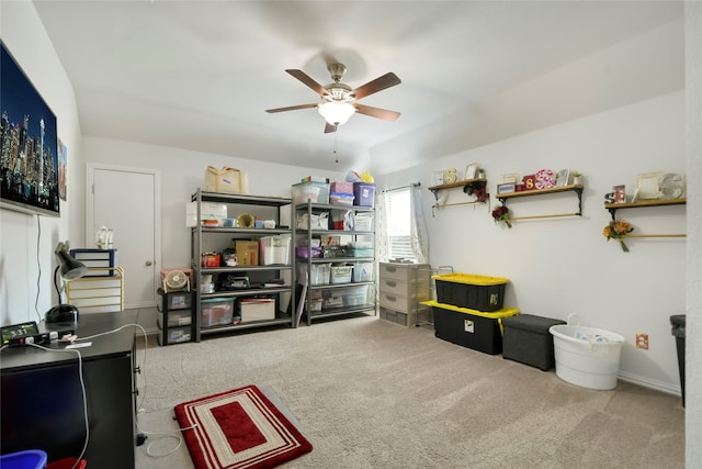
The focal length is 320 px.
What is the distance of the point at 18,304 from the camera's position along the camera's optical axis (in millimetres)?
1581

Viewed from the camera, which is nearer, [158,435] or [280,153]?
[158,435]

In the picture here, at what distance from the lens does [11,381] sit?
1.14m

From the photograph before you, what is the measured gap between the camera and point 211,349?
133 inches

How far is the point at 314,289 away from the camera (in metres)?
4.54

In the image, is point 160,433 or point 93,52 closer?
point 160,433

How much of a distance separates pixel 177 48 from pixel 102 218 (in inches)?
90.6

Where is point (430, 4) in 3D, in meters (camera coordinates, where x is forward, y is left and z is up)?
(1.99, -0.50, 1.43)

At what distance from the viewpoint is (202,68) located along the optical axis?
2.71 meters

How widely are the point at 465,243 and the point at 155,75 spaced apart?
12.3 feet

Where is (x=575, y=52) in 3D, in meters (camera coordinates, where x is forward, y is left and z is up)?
(2.45, -1.72, 1.40)

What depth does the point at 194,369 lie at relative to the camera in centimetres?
285

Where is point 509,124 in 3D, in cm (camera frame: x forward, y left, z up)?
(341, -169, 117)

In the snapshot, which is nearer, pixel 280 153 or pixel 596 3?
pixel 596 3

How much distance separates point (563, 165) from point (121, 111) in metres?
4.55

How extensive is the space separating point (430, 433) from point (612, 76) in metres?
2.99

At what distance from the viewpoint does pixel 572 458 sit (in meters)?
1.71

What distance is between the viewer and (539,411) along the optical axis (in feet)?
7.09

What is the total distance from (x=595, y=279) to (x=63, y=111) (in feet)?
15.5

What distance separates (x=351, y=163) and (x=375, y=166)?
0.41 meters

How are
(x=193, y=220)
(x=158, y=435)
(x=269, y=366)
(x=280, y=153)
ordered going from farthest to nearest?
(x=280, y=153) → (x=193, y=220) → (x=269, y=366) → (x=158, y=435)

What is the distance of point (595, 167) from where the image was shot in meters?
2.90

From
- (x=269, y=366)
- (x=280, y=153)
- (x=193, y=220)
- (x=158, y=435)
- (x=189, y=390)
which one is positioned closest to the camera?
(x=158, y=435)
